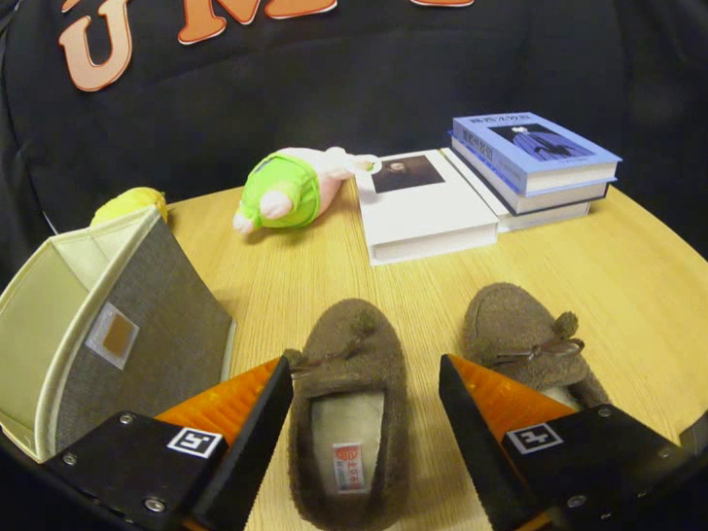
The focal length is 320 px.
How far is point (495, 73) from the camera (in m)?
0.622
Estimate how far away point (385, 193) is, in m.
0.450
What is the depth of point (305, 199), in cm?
40.7
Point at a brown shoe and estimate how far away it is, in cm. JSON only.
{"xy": [518, 340], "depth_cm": 17.4}
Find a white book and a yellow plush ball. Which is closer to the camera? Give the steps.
White book: pixel (428, 219), depth ≈ 37.1 cm
Yellow plush ball: pixel (143, 196), depth ≈ 47.0 cm
Depths: 37.1 < 47.0
Closer to the camera: white book
